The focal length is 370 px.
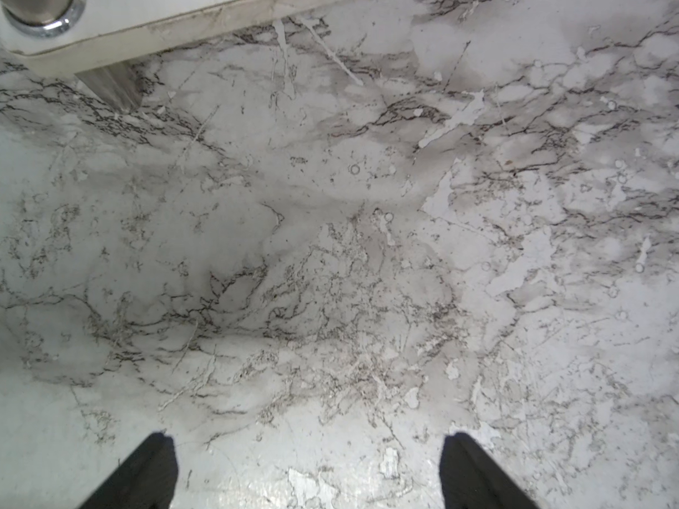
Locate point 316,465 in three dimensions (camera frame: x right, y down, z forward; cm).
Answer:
(-1.3, 9.8, 18.9)

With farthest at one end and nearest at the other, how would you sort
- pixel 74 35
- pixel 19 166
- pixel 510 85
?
1. pixel 510 85
2. pixel 19 166
3. pixel 74 35

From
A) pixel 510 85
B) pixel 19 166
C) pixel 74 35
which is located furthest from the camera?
pixel 510 85

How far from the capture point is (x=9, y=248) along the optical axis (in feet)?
0.572

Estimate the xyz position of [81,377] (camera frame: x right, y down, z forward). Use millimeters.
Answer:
(-130, 58, 176)

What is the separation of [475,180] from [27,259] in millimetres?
239

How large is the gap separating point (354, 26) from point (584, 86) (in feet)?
0.436

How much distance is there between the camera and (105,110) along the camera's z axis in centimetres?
18.5

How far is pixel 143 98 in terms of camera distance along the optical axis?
0.188 metres

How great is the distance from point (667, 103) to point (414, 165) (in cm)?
14.9

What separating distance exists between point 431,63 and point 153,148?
0.159 metres

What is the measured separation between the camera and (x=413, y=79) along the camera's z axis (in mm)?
209

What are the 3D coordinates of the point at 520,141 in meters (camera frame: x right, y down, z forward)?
(0.098, -0.059, 0.215)

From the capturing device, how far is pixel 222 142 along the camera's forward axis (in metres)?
0.193

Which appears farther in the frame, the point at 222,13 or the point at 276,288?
the point at 276,288

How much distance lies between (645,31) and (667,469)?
0.224m

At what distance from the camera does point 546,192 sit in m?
0.215

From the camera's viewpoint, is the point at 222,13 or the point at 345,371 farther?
the point at 345,371

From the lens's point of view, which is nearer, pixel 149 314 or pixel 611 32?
pixel 149 314

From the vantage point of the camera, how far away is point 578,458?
208 millimetres

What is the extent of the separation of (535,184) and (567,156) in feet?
0.079

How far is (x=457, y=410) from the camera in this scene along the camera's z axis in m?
0.201

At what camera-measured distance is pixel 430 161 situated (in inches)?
8.17
